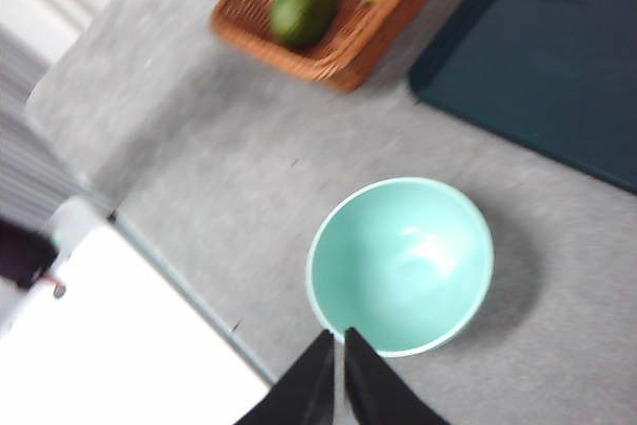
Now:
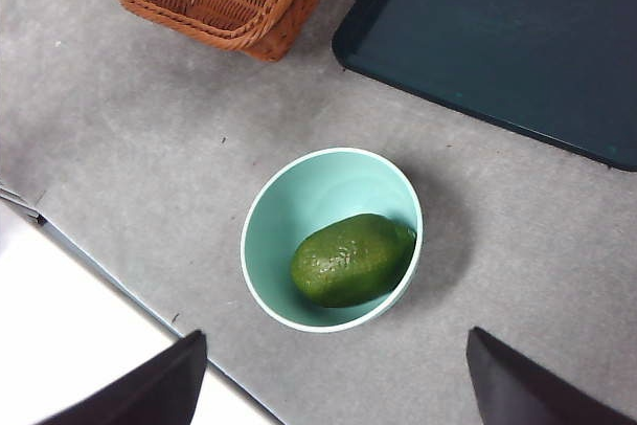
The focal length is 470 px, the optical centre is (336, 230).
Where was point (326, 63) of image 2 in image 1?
[400, 96]
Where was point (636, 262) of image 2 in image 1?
out of view
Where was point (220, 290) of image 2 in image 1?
[279, 306]
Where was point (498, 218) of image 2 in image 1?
[568, 261]
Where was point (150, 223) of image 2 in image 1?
[219, 235]
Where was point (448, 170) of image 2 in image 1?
[517, 208]
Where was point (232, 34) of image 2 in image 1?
[314, 64]
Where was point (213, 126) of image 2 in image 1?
[287, 148]
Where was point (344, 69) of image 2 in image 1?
[417, 102]
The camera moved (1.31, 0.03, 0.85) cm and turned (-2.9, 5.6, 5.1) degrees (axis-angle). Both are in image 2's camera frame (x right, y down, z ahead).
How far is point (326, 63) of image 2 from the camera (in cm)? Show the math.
In image 1: (400, 96)
Lens distortion: small
Without the rotation = (400, 96) rotated by (2.9, -5.6, -5.1) degrees = (341, 68)
Disparity in x = 341 - 326 = 15 px
Pixels from centre = 341 - 336 = 5 px
Depth = (focal length * move right - pixels from centre * move ahead) / disparity = (470 * 1.31 - 5 * 0.85) / 15 = (615.7 - 4.25) / 15 = 611.45 / 15 = 40.8 cm
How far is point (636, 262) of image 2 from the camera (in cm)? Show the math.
In image 1: out of view, so can't triangulate
Estimated depth: about 27.9 cm
